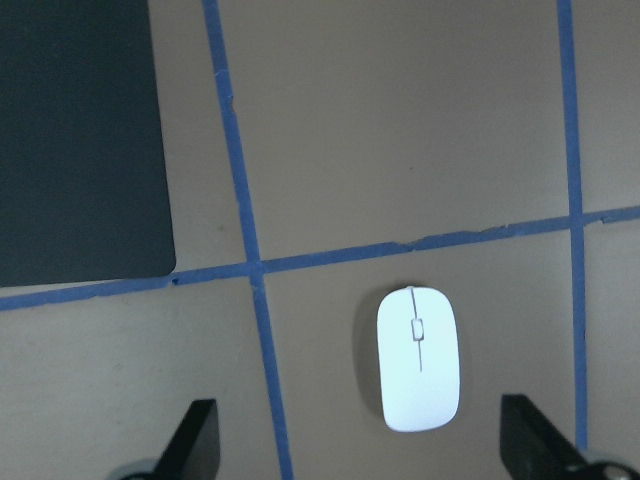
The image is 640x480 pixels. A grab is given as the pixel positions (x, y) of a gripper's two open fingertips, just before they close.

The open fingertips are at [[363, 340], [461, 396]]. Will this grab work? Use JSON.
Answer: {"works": true}

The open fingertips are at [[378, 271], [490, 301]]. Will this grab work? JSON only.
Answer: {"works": false, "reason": "slips"}

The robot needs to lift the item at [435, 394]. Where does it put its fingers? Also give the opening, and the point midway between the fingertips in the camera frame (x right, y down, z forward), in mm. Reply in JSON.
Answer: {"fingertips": [[361, 363], [465, 351]], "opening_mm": 79, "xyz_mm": [69, 88, 349]}

